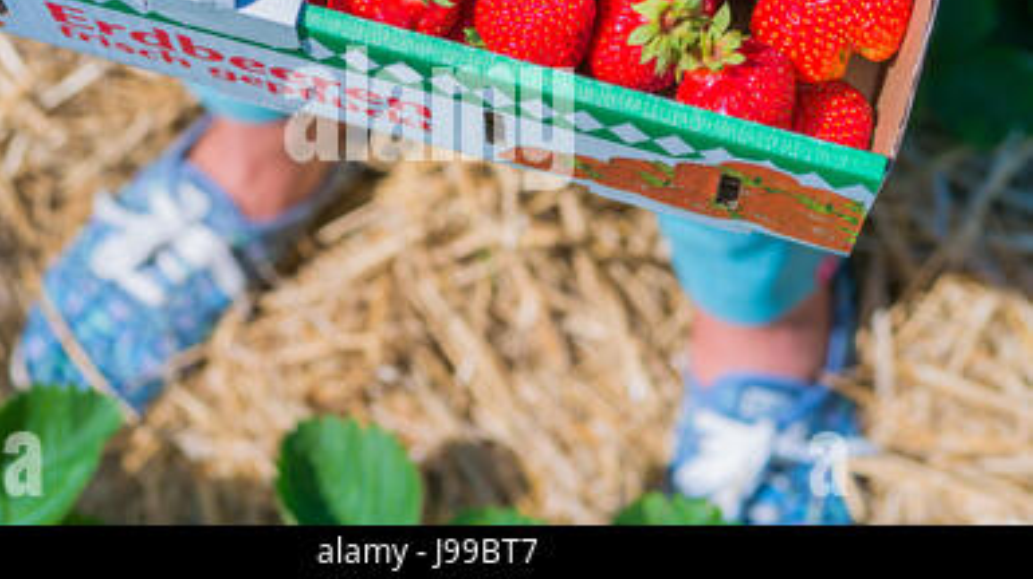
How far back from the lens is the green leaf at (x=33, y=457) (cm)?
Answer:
65 centimeters
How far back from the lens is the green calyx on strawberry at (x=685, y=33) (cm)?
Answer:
58 centimeters
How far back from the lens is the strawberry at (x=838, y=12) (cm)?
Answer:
58 centimeters
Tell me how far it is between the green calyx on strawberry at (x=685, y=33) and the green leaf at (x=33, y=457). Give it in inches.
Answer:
11 inches
